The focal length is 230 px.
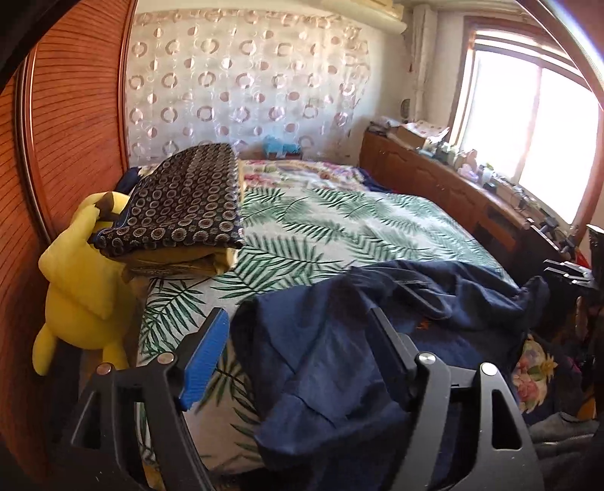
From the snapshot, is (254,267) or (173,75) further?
(173,75)

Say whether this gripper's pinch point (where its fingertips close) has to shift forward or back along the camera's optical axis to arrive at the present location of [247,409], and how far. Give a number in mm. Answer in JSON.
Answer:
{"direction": "forward", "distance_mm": 29}

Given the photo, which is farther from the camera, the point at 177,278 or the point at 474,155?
the point at 474,155

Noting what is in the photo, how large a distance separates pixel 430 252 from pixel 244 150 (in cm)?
191.2

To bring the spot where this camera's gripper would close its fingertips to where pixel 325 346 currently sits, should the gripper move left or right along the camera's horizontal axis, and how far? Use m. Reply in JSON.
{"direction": "right", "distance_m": 0.026}

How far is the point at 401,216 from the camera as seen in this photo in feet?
1.543

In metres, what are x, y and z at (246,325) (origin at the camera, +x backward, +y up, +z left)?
(-0.210, -0.067, 0.047)

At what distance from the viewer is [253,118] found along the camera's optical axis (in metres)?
1.739

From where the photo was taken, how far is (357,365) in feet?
0.621

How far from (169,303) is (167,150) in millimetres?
1974

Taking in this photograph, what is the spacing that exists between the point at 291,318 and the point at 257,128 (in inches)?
78.76

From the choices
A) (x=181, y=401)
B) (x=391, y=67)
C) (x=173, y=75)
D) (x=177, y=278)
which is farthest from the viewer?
(x=391, y=67)

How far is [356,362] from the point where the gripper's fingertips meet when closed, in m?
0.104

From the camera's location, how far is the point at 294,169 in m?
1.326

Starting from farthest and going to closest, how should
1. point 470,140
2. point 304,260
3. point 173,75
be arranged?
1. point 470,140
2. point 173,75
3. point 304,260

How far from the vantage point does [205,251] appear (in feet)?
0.770

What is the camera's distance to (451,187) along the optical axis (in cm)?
130.2

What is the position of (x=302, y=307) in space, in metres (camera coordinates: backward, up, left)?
(-0.228, -0.053, -0.007)

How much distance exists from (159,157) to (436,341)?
2199mm

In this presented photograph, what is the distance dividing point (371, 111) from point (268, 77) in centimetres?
108.1

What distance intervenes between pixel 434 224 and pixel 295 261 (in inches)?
14.91

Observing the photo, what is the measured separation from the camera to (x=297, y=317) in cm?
21.6

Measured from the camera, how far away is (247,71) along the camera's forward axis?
4.726 ft

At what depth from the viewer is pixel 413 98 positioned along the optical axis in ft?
5.489

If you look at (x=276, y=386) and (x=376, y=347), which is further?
(x=276, y=386)

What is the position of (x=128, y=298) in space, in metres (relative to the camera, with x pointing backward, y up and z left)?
(-0.342, -0.082, 0.308)

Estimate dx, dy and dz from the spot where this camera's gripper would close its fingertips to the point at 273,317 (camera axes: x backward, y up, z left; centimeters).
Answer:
(-7.7, -2.3, 2.0)
